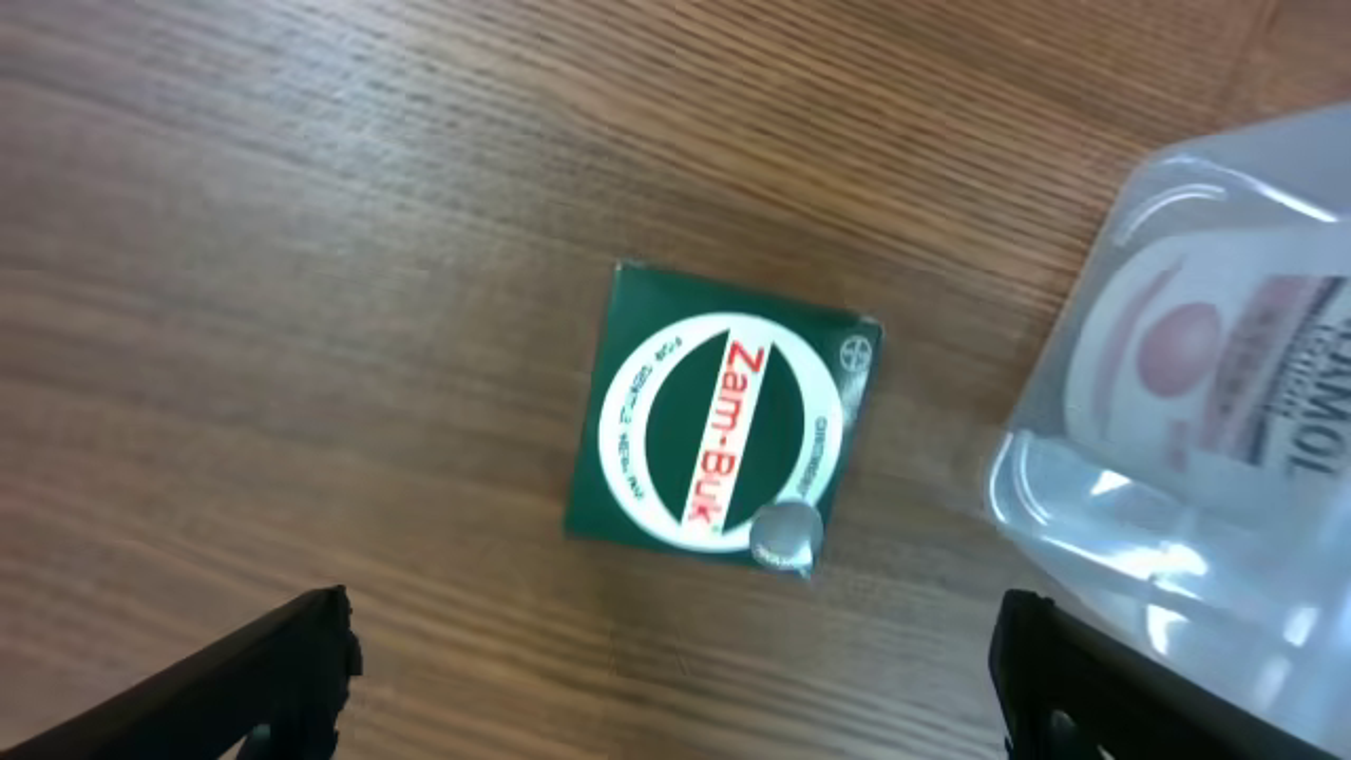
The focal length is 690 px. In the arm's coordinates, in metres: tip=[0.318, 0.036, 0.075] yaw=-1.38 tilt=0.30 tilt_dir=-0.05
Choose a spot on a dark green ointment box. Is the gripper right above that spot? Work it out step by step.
Dark green ointment box: pixel (733, 366)
Spot straight below the gripper: (653, 484)
Error right in the picture ≈ 0.016 m
Error up in the picture ≈ 0.027 m
Picture right, in the arm's axes = (cos(yaw), sin(yaw)) = (cos(-1.38), sin(-1.38)) = (0.190, -0.982)
Picture up, in the arm's axes = (-sin(yaw), cos(yaw)) = (0.982, 0.190)
Move = error right × picture right + error up × picture up = 0.016 × (0.190, -0.982) + 0.027 × (0.982, 0.190) = (0.030, -0.011) m
Goal = tip + move = (0.318, 0.036) + (0.030, -0.011) = (0.348, 0.025) m
Distance to move = √(0.030² + (-0.011)²) = 0.032 m
Lined up (within 0.02 m)? 0.032 ≥ 0.02, so no
